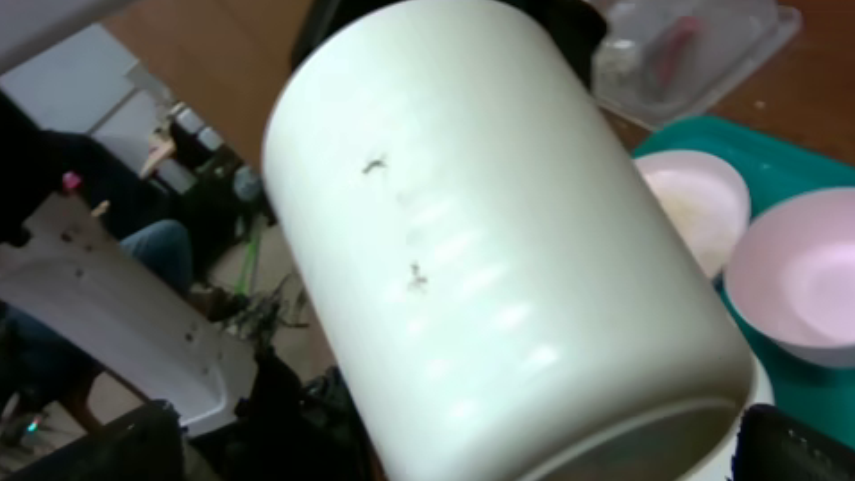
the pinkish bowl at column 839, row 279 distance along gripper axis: 26.2 cm
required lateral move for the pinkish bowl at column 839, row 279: right
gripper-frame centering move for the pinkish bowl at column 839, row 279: 25.2 cm right, 12.4 cm down
